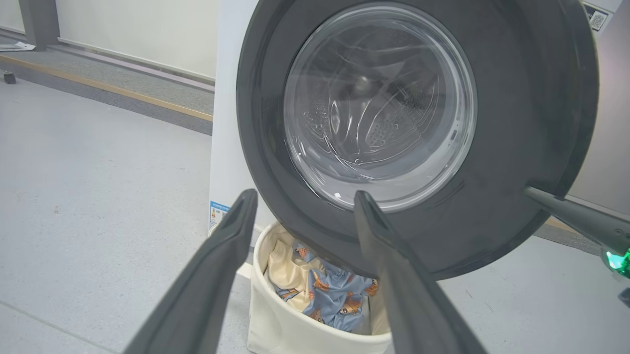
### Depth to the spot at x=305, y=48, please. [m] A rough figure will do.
0.42 metres, roughly.

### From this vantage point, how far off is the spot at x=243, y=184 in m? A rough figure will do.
It's about 0.60 metres away.

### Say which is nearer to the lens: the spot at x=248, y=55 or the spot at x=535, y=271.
The spot at x=248, y=55 is closer to the camera.

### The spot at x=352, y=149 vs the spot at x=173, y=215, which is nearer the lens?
Looks like the spot at x=352, y=149.

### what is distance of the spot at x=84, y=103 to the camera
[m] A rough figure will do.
The camera is 1.32 metres from the spot at x=84, y=103.

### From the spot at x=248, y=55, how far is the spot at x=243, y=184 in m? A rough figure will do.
Somewhere around 0.30 metres.

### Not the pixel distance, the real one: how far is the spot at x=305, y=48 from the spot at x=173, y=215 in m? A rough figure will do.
Looks like 0.67 metres.

